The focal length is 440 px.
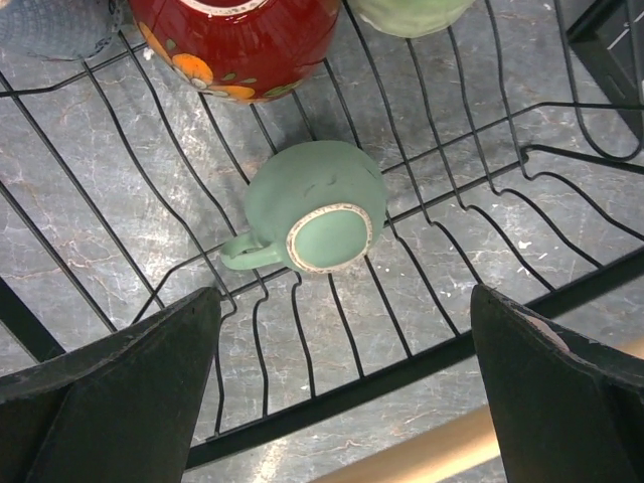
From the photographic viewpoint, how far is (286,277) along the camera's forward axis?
1.147 ft

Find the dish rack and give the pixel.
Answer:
[610,257]

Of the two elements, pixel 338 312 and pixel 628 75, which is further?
pixel 338 312

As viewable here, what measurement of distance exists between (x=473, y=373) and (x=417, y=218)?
6.63 inches

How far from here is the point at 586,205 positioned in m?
0.348

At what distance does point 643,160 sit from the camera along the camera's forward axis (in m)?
0.337

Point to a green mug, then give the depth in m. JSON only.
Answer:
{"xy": [313, 206], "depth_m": 0.239}

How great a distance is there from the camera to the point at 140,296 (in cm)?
34.6

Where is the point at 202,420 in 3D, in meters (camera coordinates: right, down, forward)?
(-0.105, 0.159, 0.392)

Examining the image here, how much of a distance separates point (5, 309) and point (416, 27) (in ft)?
0.770

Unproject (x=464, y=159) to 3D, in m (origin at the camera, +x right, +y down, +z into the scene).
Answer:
(0.109, -0.063, 0.326)

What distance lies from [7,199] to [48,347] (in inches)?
6.78

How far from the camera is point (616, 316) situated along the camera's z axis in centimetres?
39.0

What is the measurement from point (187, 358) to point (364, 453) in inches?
14.12

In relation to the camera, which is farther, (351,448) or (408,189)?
(351,448)

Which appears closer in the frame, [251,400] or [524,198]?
[524,198]

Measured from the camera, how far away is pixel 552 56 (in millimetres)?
304

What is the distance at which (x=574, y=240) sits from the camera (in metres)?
0.358

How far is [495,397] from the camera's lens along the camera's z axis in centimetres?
12.1
